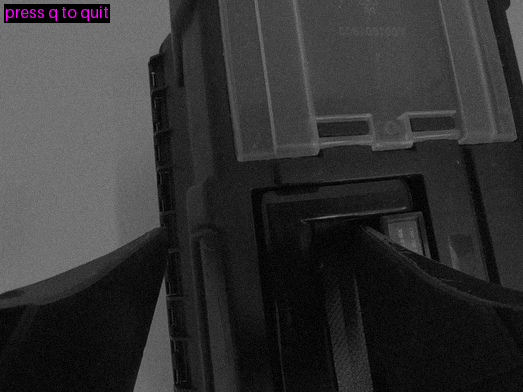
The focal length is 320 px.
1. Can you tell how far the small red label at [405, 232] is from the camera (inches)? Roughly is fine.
5
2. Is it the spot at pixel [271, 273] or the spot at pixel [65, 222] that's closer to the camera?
spot at pixel [271, 273]
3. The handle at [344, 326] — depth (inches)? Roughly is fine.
5
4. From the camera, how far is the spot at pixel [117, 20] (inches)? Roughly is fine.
13
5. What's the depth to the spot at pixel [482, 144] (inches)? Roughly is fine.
6
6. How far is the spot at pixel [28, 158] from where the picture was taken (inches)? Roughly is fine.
11
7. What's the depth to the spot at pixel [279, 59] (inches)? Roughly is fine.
5
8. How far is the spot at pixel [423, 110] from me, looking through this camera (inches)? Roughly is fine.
6
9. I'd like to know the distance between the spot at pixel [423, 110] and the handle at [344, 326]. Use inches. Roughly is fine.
4
